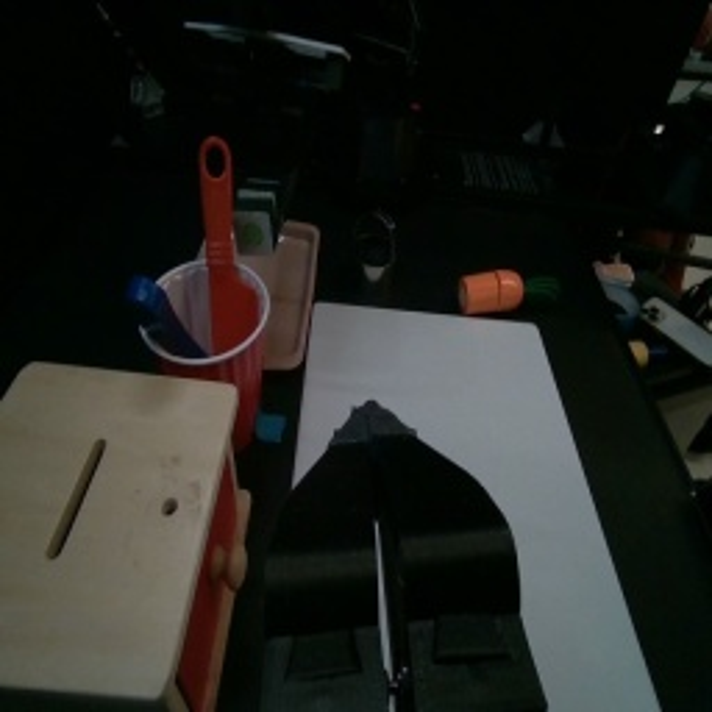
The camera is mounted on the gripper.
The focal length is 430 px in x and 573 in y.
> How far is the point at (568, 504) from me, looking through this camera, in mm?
roughly 349 mm
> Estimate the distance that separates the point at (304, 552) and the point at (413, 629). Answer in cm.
roughly 2.1 cm
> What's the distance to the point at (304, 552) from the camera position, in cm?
roughly 7.7 cm
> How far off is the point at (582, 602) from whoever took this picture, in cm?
roughly 30.2 cm
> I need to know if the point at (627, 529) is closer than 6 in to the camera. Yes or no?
no
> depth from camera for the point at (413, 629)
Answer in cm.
roughly 7.0 cm
